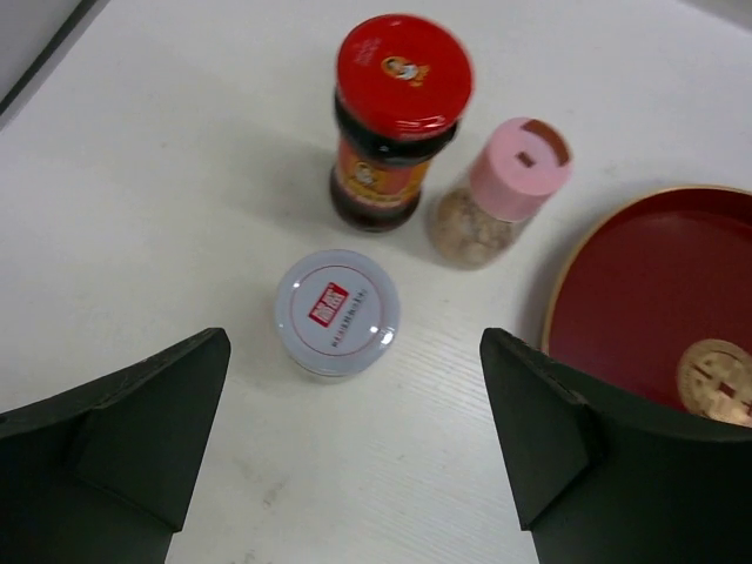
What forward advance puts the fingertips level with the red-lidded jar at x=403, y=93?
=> Roughly 11.9 centimeters.
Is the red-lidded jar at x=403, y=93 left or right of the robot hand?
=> Right.
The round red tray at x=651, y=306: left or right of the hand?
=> Right.
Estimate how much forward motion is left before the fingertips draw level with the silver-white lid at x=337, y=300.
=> Roughly 5.4 centimeters.
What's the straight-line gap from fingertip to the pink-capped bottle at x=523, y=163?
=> Roughly 14.8 centimeters.
